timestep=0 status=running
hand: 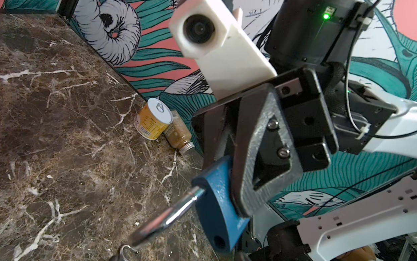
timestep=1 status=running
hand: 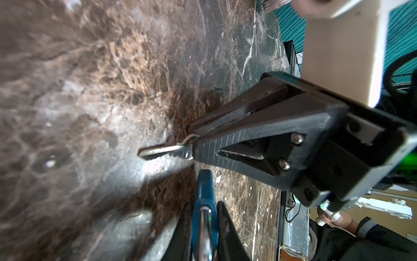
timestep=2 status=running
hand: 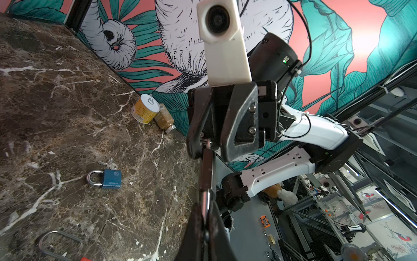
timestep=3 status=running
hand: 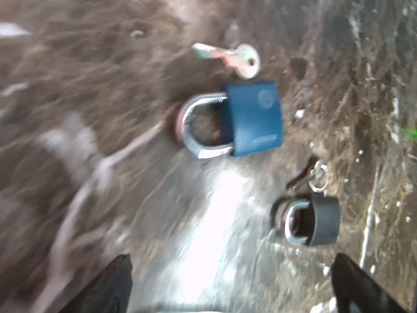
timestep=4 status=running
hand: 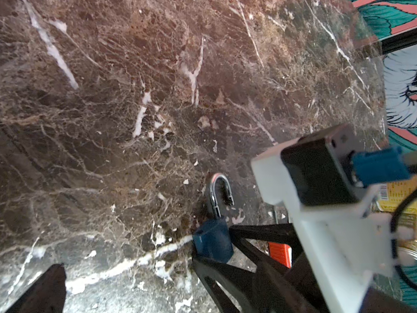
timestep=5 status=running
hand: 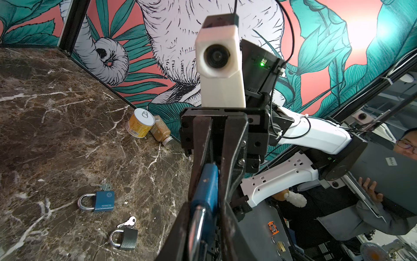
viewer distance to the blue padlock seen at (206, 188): 9.1 centimeters.
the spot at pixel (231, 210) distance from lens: 8.2 centimeters.
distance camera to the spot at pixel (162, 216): 38.2 centimeters.
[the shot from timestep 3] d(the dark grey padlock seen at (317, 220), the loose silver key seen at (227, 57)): 11.5 centimeters.
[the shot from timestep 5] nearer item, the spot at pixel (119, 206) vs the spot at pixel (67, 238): The spot at pixel (67, 238).
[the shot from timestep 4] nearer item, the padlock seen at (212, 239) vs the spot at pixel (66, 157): The spot at pixel (66, 157).
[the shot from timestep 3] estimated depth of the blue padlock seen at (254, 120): 12.6 centimeters.
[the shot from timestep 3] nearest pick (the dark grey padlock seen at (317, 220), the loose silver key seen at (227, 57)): The loose silver key.
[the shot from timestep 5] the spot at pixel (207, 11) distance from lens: 51.6 centimeters.
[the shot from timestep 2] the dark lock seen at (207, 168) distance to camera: 10.0 centimeters.
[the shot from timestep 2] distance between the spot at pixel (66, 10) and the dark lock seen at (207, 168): 76.9 centimeters.
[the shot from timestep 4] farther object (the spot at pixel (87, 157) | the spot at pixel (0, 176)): The spot at pixel (87, 157).
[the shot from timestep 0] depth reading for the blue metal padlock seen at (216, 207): 11.0 centimeters.
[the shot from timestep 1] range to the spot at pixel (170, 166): 9.7 centimeters.
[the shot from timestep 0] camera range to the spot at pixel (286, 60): 22.6 centimeters.
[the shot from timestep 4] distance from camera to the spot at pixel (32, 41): 12.6 centimeters.
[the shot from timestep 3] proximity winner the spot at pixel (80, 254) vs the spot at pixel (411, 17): The spot at pixel (80, 254).
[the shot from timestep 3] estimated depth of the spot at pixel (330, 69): 16.9 centimeters.
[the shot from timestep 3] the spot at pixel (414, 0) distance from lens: 21.8 centimeters.
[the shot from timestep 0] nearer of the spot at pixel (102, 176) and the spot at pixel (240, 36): The spot at pixel (240, 36).
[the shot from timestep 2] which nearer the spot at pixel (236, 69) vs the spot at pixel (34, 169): The spot at pixel (236, 69).
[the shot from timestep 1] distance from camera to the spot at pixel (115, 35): 7.3 centimeters.
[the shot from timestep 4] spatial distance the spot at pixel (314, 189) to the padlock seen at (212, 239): 10.6 centimeters.
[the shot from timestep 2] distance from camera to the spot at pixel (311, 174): 38.6 centimeters.
